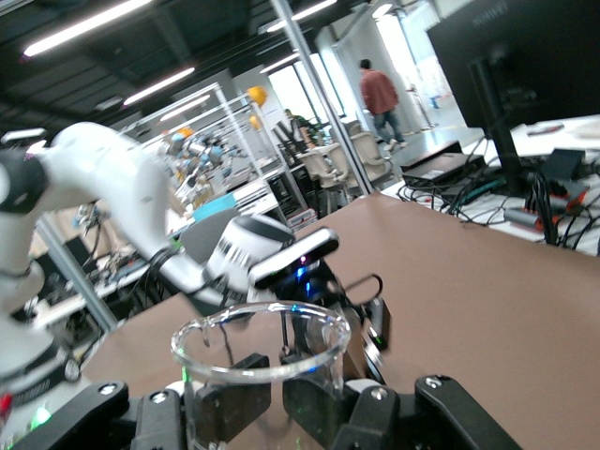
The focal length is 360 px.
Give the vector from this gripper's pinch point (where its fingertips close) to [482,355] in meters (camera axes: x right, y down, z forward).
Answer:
(0.247, 0.110, 0.308)

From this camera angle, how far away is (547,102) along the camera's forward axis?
0.78 m

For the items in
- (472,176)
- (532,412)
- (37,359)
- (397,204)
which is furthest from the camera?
(397,204)

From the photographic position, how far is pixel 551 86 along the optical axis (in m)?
0.75

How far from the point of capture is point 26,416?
0.73 metres

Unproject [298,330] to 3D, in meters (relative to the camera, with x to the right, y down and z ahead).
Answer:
(-0.001, 0.040, 0.139)

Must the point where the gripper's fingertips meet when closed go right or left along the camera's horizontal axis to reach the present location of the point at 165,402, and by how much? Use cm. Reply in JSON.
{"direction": "left", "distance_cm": 2.9}

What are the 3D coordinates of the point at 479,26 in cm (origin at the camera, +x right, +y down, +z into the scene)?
(40.9, -46.1, 82.9)

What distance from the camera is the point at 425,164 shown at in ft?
4.35

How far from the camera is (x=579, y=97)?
0.70m

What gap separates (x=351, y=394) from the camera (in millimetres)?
116

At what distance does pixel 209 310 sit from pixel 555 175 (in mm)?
775

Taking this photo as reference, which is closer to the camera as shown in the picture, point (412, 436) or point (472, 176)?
point (412, 436)

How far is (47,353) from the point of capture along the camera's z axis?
2.455 feet

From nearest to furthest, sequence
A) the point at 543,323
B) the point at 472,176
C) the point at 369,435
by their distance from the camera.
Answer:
the point at 369,435 → the point at 543,323 → the point at 472,176

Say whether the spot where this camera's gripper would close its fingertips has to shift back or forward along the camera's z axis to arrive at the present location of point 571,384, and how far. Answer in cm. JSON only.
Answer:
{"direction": "forward", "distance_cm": 21.8}

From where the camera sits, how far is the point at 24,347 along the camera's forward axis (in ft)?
2.35

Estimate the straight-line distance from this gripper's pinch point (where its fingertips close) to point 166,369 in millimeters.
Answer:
816

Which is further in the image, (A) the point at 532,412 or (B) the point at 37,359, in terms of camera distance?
(B) the point at 37,359

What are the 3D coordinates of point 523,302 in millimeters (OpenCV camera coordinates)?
(322, 110, 523)

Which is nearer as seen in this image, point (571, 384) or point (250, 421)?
point (250, 421)

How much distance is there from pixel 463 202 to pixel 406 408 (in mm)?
937

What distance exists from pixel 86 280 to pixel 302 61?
1.17 metres

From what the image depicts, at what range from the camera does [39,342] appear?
74.3 cm

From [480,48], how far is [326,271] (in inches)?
30.17

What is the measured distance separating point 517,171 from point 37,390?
115.4cm

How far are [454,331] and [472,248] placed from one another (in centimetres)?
24.9
